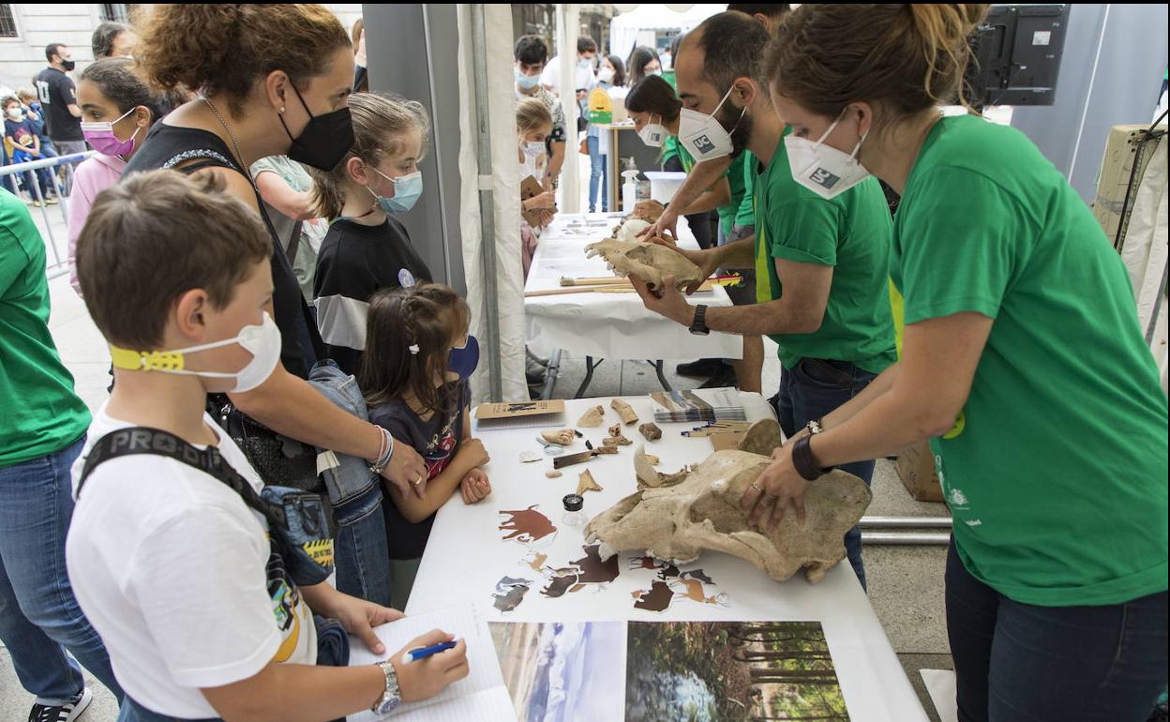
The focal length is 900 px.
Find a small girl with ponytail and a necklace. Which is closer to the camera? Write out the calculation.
Small girl with ponytail: at (424, 410), depth ~ 176.0 cm
Necklace: at (232, 137), depth ~ 143.7 cm
Comparison: 143.7 < 176.0
Closer: necklace
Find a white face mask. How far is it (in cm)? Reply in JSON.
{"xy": [244, 377], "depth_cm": 111.3}
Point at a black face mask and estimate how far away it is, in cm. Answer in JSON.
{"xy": [321, 137], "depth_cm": 151.5}
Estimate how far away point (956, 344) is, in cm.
108.8
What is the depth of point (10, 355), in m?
1.744
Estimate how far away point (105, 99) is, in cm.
229.7
